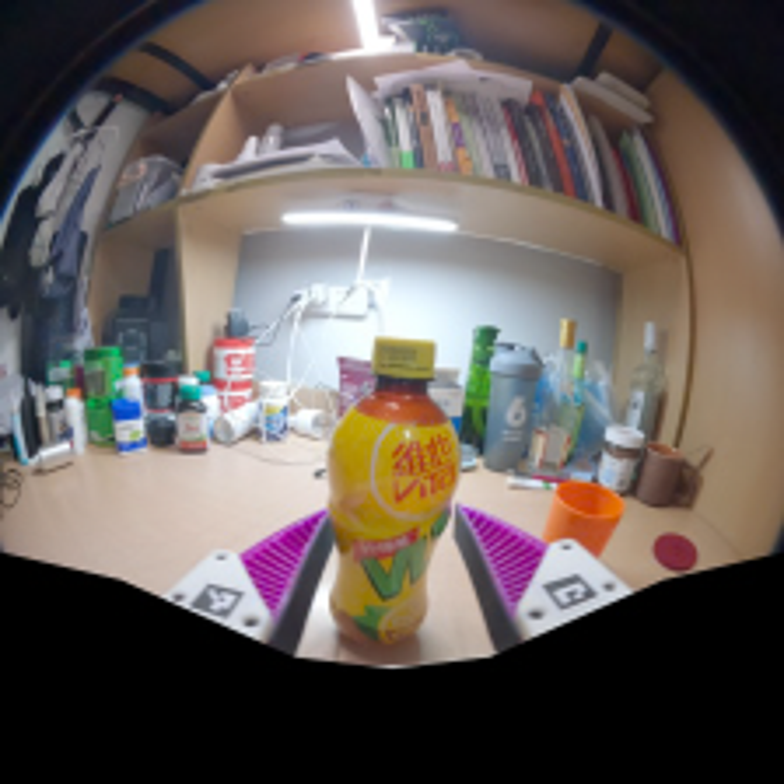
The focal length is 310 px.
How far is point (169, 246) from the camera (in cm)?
67.3
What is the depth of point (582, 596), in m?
0.06
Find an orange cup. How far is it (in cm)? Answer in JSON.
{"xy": [582, 519], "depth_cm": 19.3}
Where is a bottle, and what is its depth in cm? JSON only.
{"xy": [393, 470], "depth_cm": 12.3}
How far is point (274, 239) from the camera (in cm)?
75.6
